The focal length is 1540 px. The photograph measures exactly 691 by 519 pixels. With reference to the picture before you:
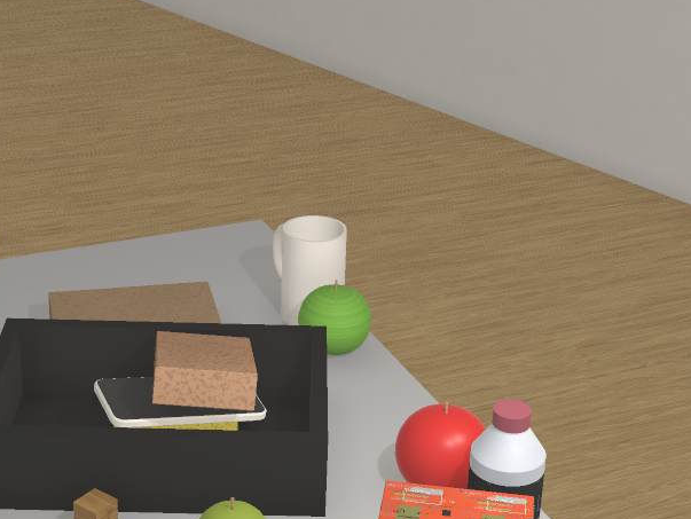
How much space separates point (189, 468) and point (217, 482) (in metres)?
0.027

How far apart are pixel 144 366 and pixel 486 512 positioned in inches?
16.01

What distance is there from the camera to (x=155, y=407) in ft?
4.412

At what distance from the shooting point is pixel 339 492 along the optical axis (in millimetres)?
1338

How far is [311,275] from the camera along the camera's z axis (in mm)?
1573

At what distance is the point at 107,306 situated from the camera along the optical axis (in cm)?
155.4

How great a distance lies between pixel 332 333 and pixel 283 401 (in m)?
0.093

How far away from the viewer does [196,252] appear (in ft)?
5.763

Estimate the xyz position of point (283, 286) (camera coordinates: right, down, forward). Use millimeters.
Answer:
(-64, 29, 1601)

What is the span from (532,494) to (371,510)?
6.09 inches

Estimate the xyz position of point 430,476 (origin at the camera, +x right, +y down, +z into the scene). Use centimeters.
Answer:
(7.1, 18.2, 129.8)

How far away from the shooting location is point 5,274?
1.689m

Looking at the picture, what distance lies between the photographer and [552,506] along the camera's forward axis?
2.738 metres

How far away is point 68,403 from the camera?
1446 millimetres
